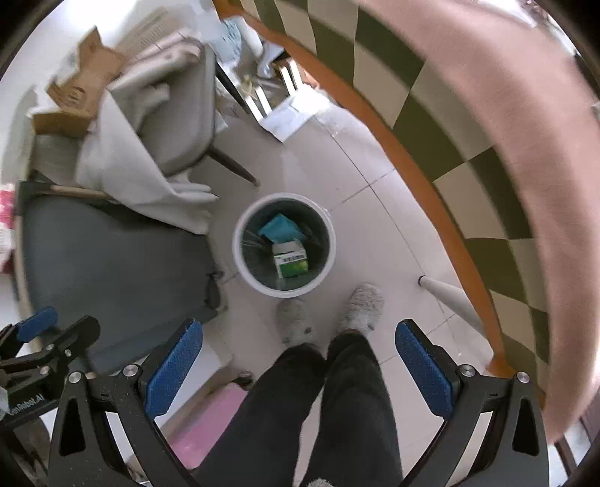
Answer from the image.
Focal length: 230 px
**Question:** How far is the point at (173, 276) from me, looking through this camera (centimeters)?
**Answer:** 60.4 cm

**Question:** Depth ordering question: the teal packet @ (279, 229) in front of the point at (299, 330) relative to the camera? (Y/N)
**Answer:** Y

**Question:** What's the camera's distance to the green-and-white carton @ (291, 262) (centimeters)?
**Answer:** 62.6 cm

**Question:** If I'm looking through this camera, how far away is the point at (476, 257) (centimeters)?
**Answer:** 20.3 cm

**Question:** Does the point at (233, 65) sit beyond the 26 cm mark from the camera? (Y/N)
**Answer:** Y

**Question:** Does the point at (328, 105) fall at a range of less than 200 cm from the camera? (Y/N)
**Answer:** Y

